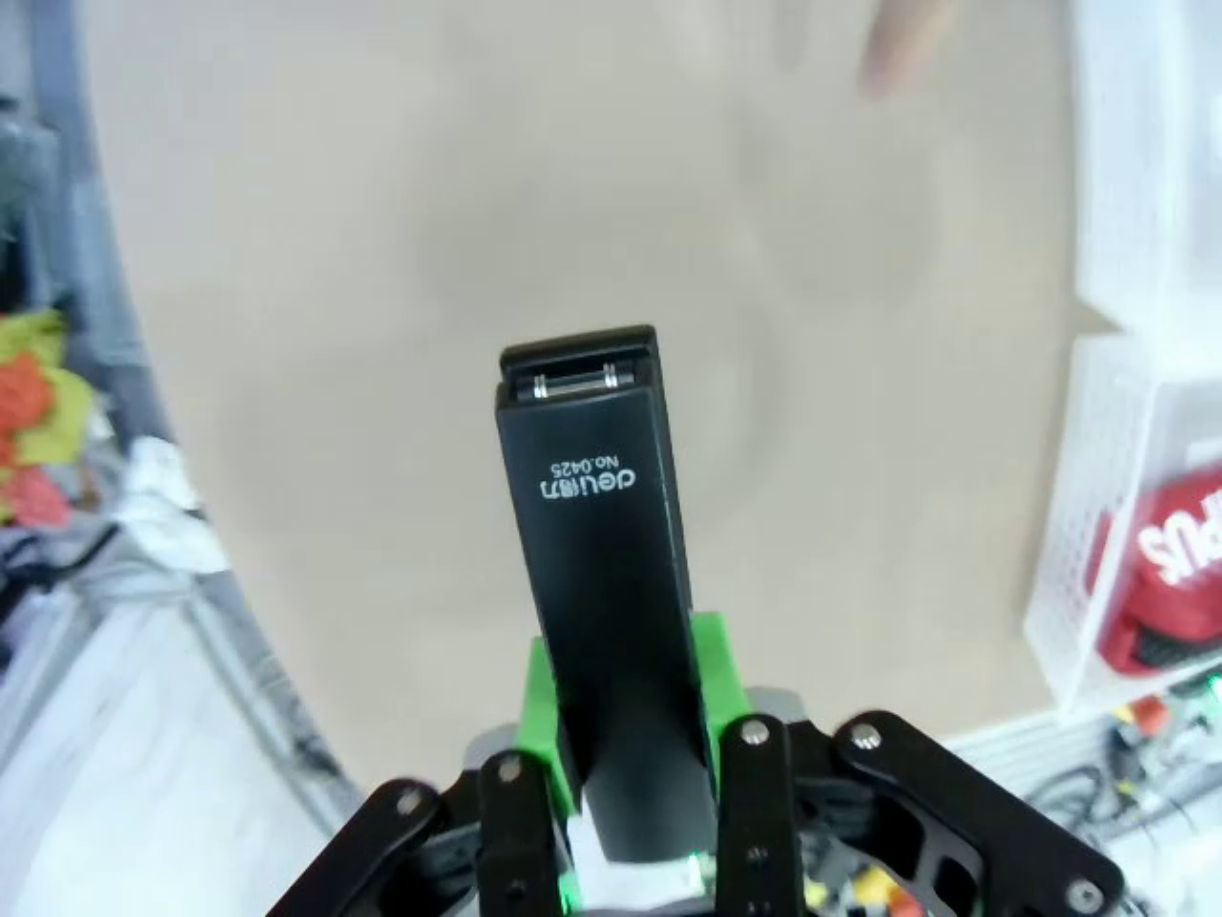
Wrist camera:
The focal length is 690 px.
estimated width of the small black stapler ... 26 mm.
